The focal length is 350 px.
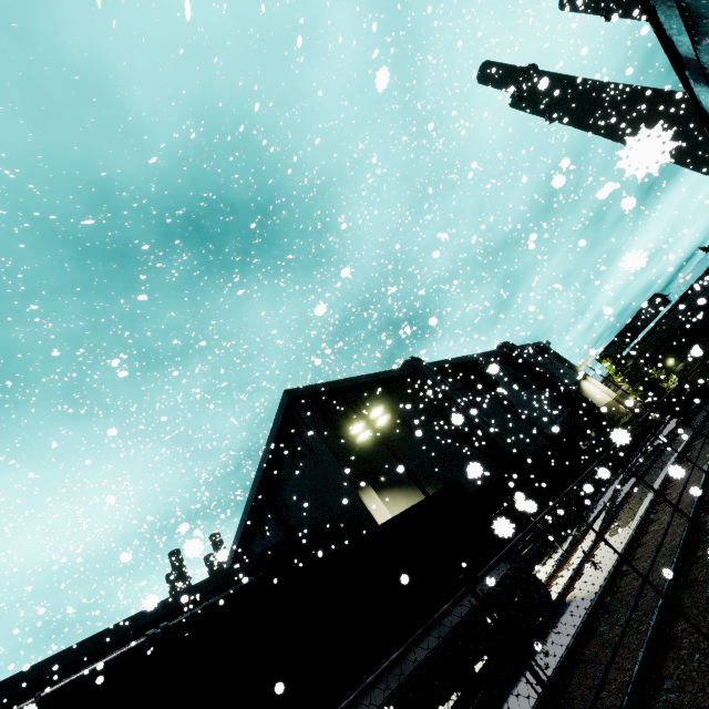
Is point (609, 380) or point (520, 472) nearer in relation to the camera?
point (520, 472)

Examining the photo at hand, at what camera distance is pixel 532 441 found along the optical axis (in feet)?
97.7

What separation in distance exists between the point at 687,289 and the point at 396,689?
51.8m

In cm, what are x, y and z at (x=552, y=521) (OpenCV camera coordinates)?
(1289, 1087, 2311)

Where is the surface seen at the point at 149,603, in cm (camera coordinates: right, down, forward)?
(-203, 246, 351)

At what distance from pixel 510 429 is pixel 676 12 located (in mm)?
31187

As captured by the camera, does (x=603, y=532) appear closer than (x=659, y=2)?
No

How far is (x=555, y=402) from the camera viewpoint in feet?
122

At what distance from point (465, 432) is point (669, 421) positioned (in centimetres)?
2048

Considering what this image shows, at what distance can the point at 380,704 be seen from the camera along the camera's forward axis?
6262 millimetres

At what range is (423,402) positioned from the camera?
27.8 metres

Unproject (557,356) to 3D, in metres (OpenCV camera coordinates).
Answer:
(27.42, 0.22, 47.81)

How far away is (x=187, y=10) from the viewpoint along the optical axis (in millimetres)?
2266

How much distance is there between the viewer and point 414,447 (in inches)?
949

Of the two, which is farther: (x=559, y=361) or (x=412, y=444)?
(x=559, y=361)

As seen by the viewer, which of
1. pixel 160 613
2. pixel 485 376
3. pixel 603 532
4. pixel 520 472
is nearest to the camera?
pixel 603 532

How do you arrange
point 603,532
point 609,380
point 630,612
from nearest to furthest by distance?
point 630,612 → point 603,532 → point 609,380

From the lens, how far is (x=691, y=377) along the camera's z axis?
133 ft

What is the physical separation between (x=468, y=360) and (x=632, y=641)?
31.2m

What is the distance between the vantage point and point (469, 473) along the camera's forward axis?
375 centimetres

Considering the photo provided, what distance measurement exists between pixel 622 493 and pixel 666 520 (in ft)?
34.1

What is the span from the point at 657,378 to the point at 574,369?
876 cm

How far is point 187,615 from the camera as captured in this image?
19469mm
